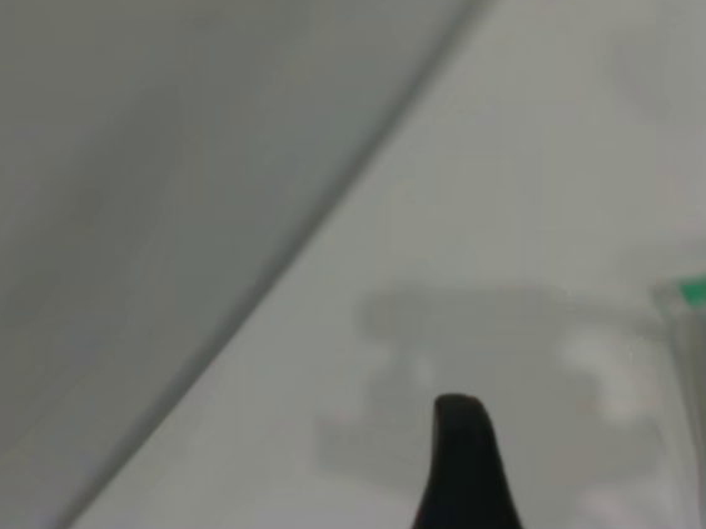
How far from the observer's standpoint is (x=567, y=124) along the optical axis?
35.1 centimetres

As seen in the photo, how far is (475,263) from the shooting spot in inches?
13.88

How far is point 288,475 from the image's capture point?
14.06 inches

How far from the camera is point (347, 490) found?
352 mm

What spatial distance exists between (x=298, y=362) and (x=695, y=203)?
19.1 cm

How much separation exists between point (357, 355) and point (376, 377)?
13 mm

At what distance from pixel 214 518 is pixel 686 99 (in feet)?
0.942

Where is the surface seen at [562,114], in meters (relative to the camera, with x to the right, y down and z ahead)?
(0.095, -0.068, 0.352)

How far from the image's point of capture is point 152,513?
1.200ft

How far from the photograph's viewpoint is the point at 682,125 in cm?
34.4

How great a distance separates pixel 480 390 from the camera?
1.137 ft

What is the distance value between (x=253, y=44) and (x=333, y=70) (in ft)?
0.134

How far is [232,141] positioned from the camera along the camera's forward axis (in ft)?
1.173

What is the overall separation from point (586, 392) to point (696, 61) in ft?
0.506

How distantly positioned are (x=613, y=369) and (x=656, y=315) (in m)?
0.030

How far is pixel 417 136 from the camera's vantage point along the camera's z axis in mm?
362

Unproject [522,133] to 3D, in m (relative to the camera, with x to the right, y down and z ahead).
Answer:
(0.078, -0.060, 0.354)

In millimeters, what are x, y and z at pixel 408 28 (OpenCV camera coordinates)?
(26, -112, 366)
